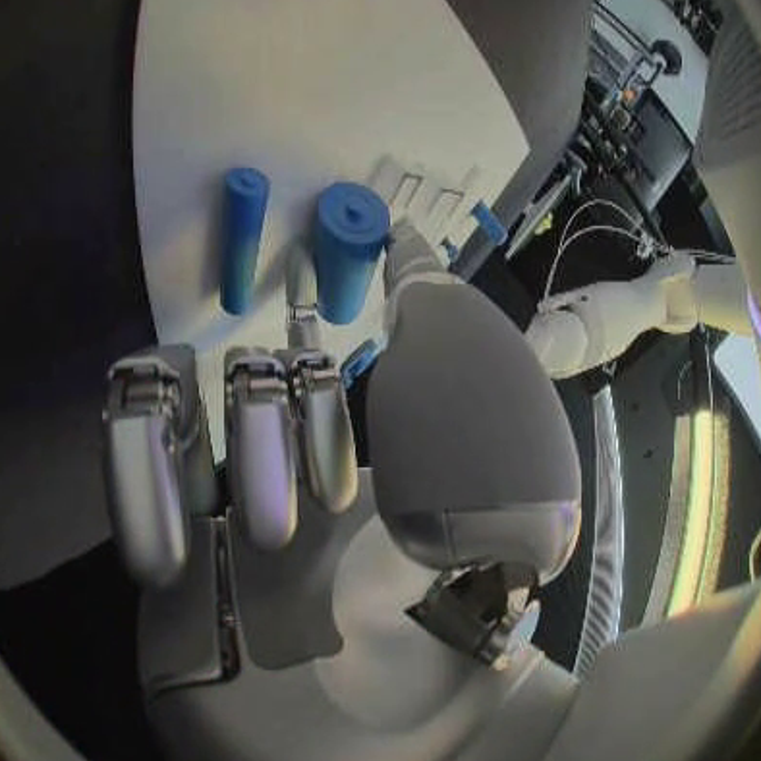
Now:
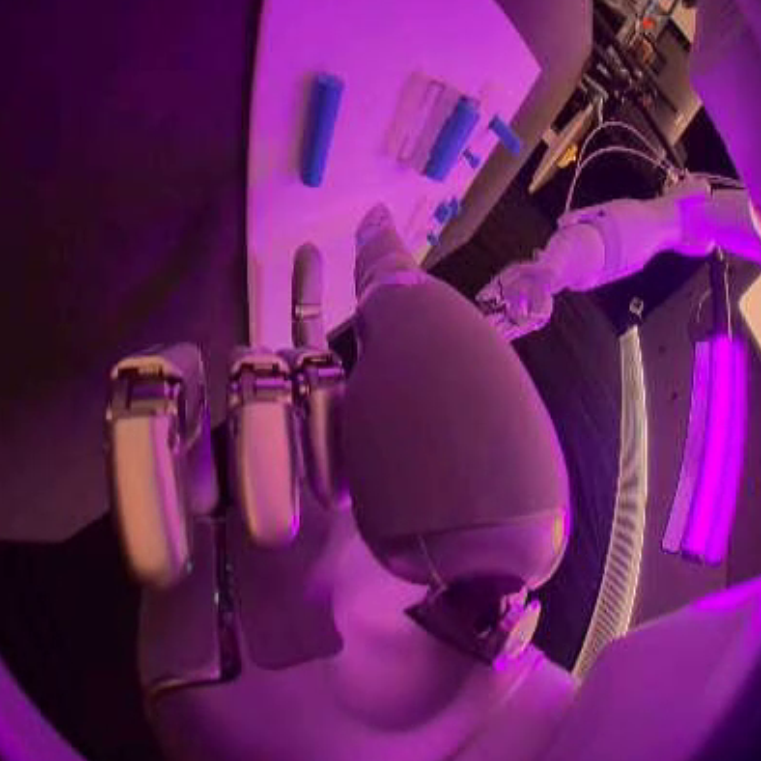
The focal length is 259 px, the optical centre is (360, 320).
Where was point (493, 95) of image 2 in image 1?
[478, 184]
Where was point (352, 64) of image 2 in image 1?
[290, 153]
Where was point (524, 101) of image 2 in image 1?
[509, 183]
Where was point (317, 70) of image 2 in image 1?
[232, 168]
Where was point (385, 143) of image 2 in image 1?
hidden
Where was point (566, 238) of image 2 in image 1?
[547, 326]
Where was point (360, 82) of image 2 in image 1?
[303, 175]
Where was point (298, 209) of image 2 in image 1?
[228, 325]
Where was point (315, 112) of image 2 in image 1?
[227, 229]
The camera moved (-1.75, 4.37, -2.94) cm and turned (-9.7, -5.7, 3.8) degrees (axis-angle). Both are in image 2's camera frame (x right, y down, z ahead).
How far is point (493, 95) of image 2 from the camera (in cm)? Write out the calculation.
Same point in image 1: (478, 184)
Lens distortion: too large to triangulate
Estimated depth ~ 22.0 cm
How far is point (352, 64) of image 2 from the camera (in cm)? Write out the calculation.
Same point in image 1: (290, 153)
Lens distortion: too large to triangulate
Estimated depth ~ 11.0 cm
